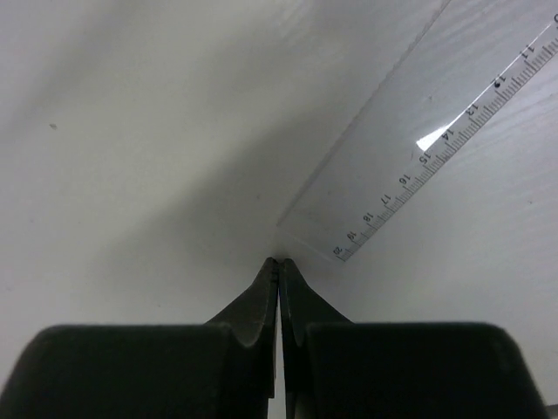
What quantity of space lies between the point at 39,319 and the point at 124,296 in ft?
0.23

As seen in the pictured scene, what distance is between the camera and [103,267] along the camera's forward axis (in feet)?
0.55

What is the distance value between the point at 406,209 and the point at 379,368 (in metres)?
0.10

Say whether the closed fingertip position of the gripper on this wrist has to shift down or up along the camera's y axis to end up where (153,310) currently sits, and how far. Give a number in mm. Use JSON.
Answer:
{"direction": "down", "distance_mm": 28}

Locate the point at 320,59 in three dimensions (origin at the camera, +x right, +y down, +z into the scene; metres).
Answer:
(0.011, -0.047, 0.105)

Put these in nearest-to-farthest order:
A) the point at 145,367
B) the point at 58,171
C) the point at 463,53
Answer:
the point at 145,367
the point at 463,53
the point at 58,171

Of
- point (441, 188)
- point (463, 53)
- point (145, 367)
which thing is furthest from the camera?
point (441, 188)

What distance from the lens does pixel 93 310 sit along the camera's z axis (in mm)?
188

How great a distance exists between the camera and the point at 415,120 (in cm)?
10.9

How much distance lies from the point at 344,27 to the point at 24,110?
0.12m

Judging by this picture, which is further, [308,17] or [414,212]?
[414,212]

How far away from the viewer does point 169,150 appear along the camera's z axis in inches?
5.08

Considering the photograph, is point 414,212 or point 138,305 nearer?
point 414,212

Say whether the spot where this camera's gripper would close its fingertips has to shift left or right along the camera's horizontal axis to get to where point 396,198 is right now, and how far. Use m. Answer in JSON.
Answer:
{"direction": "right", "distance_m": 0.043}

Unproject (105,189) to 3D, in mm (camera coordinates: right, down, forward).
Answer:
(-75, -9, 144)

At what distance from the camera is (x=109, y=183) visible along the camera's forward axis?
0.14 metres

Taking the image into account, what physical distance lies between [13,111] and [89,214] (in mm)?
49

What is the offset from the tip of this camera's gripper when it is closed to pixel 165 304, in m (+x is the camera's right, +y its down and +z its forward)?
(-0.058, 0.024, 0.026)

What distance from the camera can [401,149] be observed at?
11.4 centimetres

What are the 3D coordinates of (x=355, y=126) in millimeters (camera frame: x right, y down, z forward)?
(24, -28, 113)

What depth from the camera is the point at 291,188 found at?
0.13 meters

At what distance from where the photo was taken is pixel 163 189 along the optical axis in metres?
0.14

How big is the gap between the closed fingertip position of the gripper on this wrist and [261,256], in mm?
8

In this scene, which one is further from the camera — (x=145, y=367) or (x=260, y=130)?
(x=260, y=130)

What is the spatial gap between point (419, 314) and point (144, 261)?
0.419ft

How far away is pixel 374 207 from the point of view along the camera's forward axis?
127 mm
